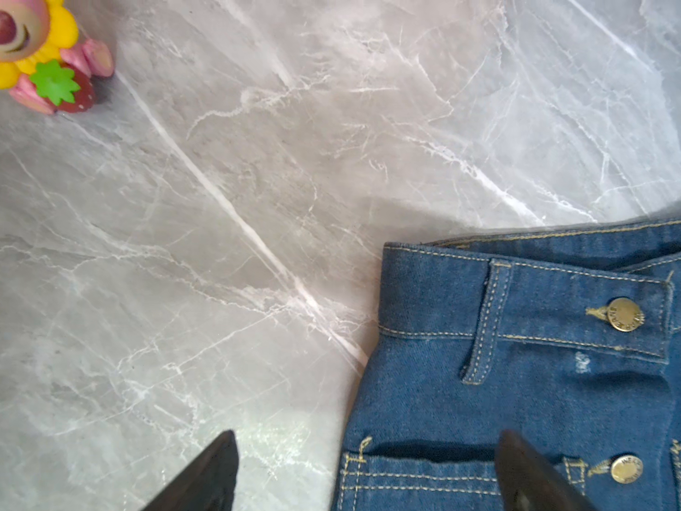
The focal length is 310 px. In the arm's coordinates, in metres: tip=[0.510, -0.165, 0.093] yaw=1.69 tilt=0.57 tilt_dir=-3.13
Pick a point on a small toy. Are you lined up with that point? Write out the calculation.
Small toy: pixel (19, 47)
Where the gripper would land: (357, 392)
Error right in the picture ~ -0.147 m
Error up in the picture ~ 0.145 m
Picture right, in the arm's axes = (cos(yaw), sin(yaw)) = (cos(1.69), sin(1.69)) = (-0.119, 0.993)
Picture up, in the arm's axes = (-sin(yaw), cos(yaw)) = (-0.993, -0.119)
Move = error right * picture right + error up * picture up = -0.147 * (-0.119, 0.993) + 0.145 * (-0.993, -0.119) = (-0.126, -0.163) m
Target = tip + move = (0.510, -0.165) + (-0.126, -0.163) = (0.384, -0.328) m
Length of the move = sqrt((-0.126)**2 + (-0.163)**2) = 0.206 m
Lined up (within 0.02 m)? 0.206 >= 0.02, so no
